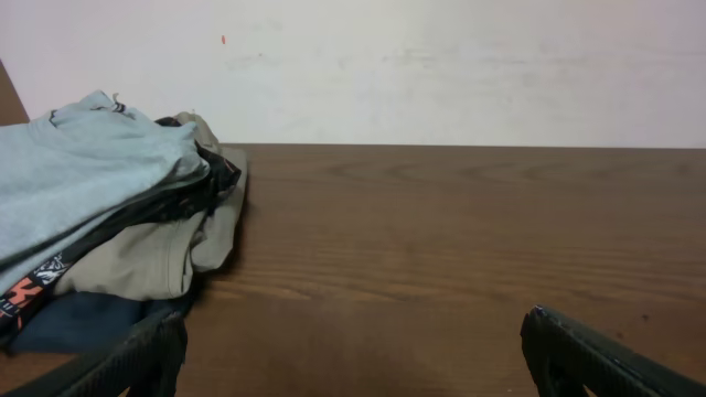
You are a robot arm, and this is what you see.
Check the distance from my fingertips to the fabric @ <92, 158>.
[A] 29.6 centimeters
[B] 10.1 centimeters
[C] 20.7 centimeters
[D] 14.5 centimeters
[A] 29.6 centimeters
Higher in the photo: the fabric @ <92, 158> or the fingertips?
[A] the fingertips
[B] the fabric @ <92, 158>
[B] the fabric @ <92, 158>
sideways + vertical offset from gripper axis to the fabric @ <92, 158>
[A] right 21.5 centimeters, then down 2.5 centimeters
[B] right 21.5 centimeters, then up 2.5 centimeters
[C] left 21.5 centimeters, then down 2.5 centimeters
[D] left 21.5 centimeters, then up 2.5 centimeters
[C] left 21.5 centimeters, then down 2.5 centimeters
